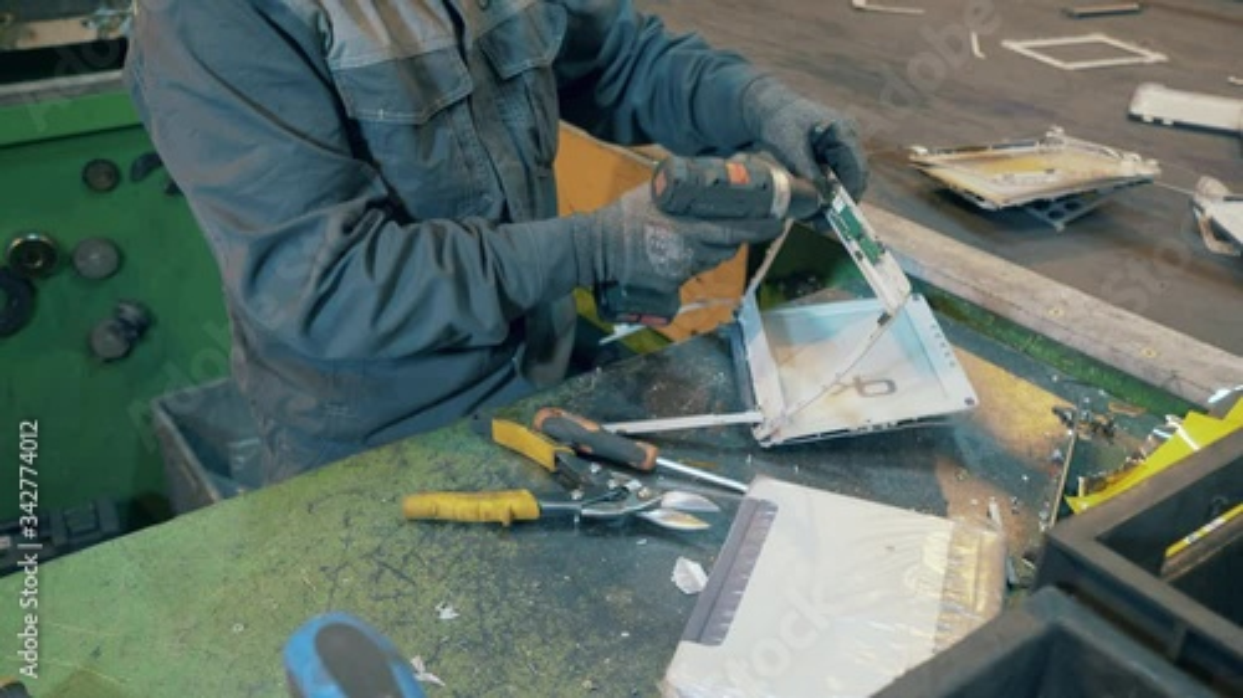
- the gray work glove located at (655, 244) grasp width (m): 0.1
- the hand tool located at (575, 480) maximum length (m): 0.2
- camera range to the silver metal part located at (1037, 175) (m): 1.6
